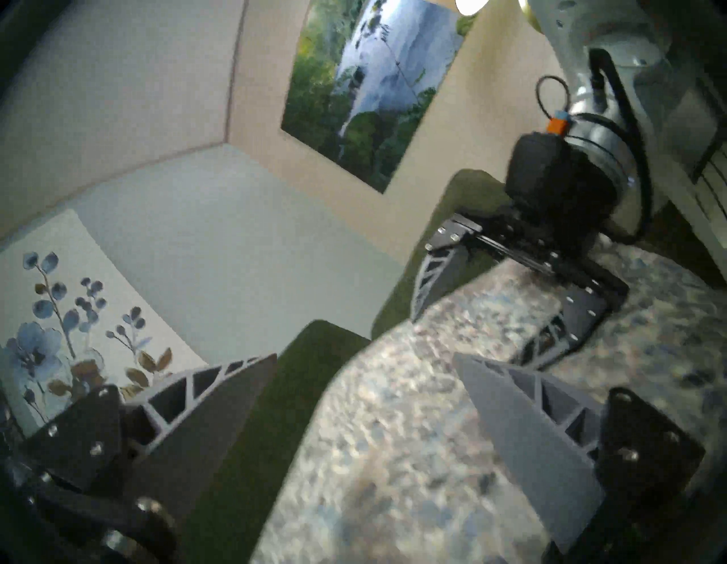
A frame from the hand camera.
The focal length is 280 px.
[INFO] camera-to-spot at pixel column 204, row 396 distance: 2.8 inches
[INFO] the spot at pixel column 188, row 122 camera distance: 62.2 inches
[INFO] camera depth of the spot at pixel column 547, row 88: 37.6 inches
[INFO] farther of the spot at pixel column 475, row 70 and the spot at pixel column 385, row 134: the spot at pixel column 385, row 134
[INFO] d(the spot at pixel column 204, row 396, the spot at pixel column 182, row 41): 78.0 inches
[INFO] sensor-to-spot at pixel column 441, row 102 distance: 47.3 inches
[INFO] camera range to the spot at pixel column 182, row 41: 45.9 inches
